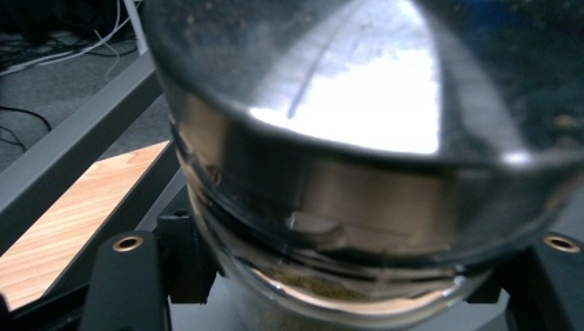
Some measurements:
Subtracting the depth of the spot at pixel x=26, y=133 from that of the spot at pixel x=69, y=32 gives 0.72 meters.
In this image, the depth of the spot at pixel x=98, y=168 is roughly 0.41 meters.
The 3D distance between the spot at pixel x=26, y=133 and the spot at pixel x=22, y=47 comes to 1.01 meters.
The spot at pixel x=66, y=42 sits 2.10 meters from the camera.
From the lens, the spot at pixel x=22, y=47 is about 2.03 meters away.
